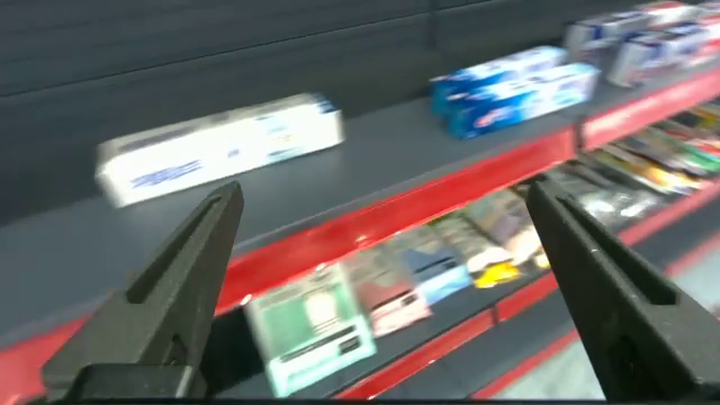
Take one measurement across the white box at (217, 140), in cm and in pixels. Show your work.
Physical span ≈ 6.5 cm
Edges: (210, 116), (227, 175)
Span in the image = sqrt((227 - 210)^2 + (175 - 116)^2) = 61 px
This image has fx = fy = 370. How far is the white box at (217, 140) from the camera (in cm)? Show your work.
Distance = focal length * physical span / span in the image = 370 * 6.5 / 61 = 39.4 cm
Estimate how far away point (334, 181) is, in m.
0.377
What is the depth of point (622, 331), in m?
0.085
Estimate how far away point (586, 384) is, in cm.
112.0
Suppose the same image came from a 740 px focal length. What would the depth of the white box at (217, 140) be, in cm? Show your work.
Distance = focal length * physical span / span in the image = 740 * 6.5 / 61 = 78.9 cm
